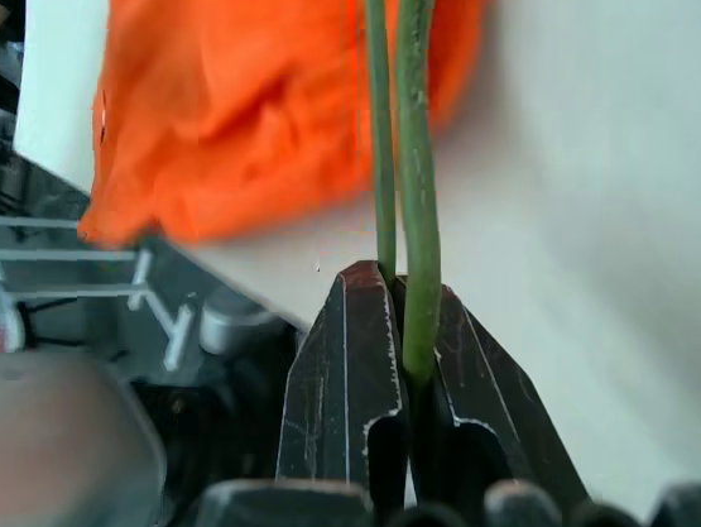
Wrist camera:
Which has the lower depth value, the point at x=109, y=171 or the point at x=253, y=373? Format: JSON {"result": "point at x=109, y=171"}
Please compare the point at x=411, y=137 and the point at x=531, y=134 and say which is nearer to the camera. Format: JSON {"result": "point at x=411, y=137"}
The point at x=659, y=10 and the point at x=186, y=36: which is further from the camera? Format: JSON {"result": "point at x=186, y=36"}
